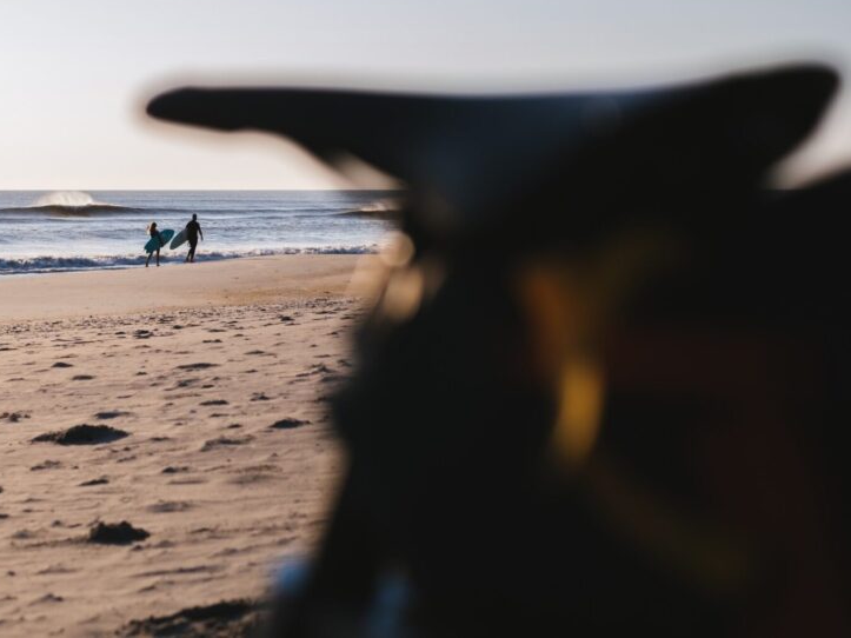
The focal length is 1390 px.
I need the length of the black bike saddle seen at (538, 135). 28.8cm
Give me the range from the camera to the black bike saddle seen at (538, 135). 61.9cm
